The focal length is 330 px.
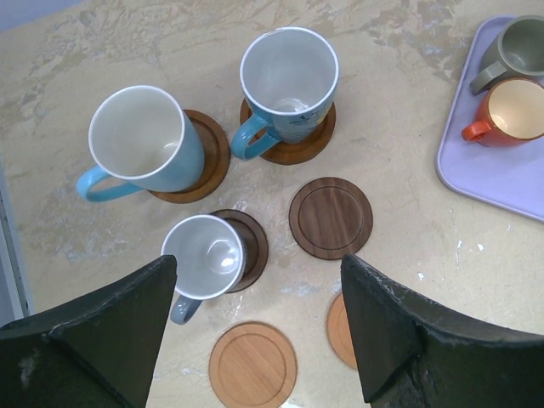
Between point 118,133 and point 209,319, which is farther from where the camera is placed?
point 209,319

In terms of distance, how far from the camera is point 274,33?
282 millimetres

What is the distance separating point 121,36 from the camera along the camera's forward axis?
41.8cm

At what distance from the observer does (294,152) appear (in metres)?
0.368

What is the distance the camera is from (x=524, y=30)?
0.343 meters

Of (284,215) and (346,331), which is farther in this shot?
(284,215)

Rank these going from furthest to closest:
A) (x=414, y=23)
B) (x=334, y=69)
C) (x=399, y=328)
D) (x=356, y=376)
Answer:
1. (x=414, y=23)
2. (x=356, y=376)
3. (x=334, y=69)
4. (x=399, y=328)

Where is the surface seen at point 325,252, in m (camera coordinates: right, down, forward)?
(0.052, 0.049, 0.350)

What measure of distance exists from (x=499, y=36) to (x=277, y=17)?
9.68 inches

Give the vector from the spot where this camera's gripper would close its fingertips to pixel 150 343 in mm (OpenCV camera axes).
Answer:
(-36, 23, -33)

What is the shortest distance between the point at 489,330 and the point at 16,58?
22.13 inches

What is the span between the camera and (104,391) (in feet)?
0.279

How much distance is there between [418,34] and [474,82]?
0.315ft

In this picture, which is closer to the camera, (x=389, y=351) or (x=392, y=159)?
(x=389, y=351)

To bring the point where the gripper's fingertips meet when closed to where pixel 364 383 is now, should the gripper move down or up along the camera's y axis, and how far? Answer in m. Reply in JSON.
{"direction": "down", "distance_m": 0.036}

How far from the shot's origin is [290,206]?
363 millimetres

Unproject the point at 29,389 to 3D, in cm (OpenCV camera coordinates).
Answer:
(-4.4, 3.3, 5.9)

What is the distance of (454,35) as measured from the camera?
1.286 feet

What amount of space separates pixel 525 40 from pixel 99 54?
49.7cm

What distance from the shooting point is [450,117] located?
14.19 inches

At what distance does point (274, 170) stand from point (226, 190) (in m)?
0.059

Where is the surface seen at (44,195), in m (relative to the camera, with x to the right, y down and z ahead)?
(-0.274, -0.014, 0.387)

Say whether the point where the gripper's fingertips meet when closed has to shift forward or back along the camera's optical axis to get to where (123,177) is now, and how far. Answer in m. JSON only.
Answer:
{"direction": "forward", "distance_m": 0.117}

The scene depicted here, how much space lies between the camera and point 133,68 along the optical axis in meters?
0.409

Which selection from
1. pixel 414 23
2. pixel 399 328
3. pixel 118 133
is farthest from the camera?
pixel 414 23

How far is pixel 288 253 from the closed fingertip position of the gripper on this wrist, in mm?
213

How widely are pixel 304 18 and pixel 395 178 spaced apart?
0.229m
